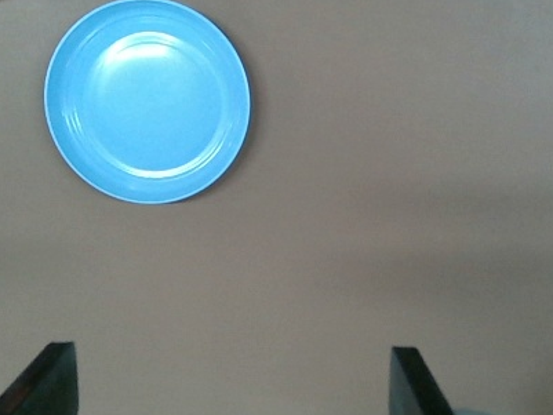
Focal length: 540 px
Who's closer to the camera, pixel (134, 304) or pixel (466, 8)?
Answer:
pixel (466, 8)
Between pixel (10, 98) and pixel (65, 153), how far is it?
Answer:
8.5 centimetres
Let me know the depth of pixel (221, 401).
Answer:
61.5 centimetres
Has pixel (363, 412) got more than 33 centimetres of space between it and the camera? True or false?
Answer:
true
